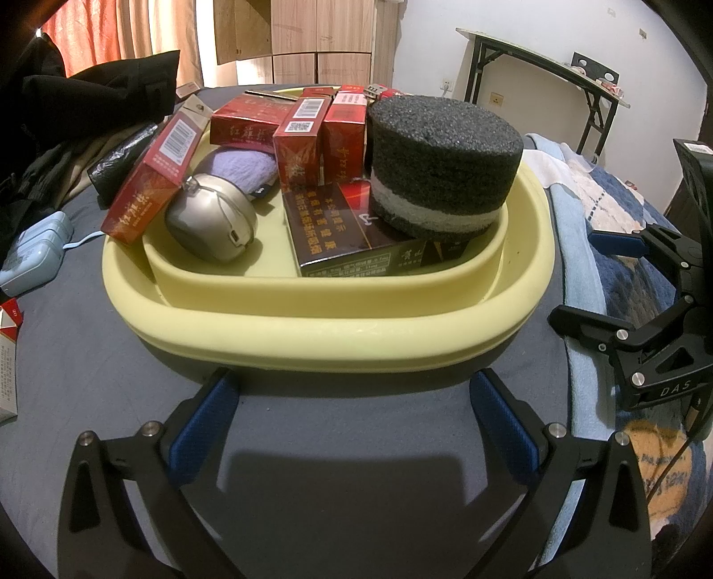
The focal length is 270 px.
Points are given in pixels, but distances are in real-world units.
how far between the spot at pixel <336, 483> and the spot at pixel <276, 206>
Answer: About 15.2cm apart.
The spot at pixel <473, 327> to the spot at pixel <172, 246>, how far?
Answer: Close to 14.2cm.
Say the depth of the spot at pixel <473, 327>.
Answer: It's 8.1cm away.
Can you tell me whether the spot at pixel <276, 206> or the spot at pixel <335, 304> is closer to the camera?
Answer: That's the spot at pixel <335, 304>.
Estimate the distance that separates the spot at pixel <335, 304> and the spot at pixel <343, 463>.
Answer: roughly 6.6cm
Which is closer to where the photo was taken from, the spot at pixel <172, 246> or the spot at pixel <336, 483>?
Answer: Looks like the spot at pixel <336, 483>.
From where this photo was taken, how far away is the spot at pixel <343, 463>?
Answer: Looks like 9.9cm.
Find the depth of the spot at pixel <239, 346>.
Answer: 7.8cm or so.
